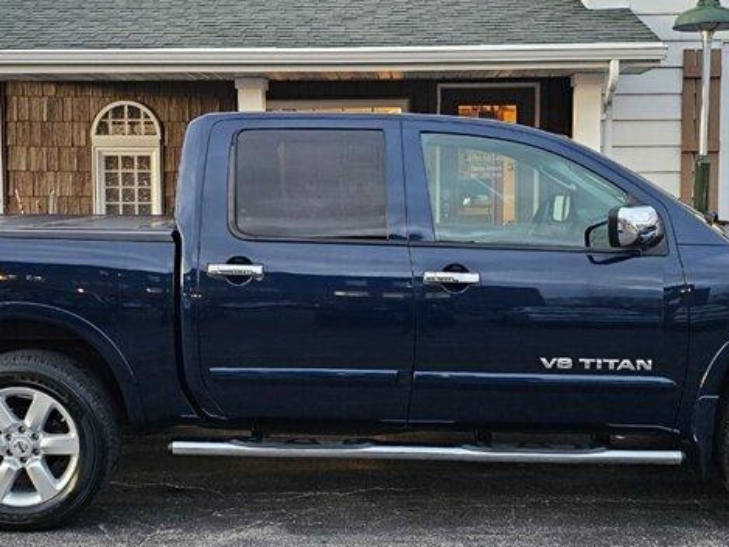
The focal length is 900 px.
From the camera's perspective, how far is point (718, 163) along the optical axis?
323 inches

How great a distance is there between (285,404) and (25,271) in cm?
129

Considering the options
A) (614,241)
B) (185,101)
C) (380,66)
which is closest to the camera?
(614,241)

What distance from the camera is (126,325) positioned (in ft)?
13.2

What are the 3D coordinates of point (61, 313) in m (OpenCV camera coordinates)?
(-1.33, 0.17, 4.02)

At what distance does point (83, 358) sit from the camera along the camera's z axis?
4270 mm

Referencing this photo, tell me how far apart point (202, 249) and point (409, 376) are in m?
1.07

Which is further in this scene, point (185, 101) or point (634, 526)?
point (185, 101)

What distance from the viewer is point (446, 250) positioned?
13.0 feet

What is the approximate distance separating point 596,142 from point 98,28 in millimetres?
4619

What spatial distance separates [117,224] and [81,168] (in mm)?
7226

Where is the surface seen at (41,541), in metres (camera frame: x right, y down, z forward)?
(-1.42, 1.17, 4.03)

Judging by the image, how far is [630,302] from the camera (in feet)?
12.7

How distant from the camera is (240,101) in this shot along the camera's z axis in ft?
26.6

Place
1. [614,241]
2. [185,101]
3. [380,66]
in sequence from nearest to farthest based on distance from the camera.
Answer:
1. [614,241]
2. [380,66]
3. [185,101]

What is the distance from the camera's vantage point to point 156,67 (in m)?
7.84

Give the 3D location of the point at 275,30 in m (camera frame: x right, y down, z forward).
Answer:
(-0.81, -2.22, 8.22)

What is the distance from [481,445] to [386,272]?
928 millimetres

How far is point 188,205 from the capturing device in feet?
13.4

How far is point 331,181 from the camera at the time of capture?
13.4 feet

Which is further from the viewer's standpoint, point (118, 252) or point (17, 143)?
point (17, 143)

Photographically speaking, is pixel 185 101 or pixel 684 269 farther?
pixel 185 101

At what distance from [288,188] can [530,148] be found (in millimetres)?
1122
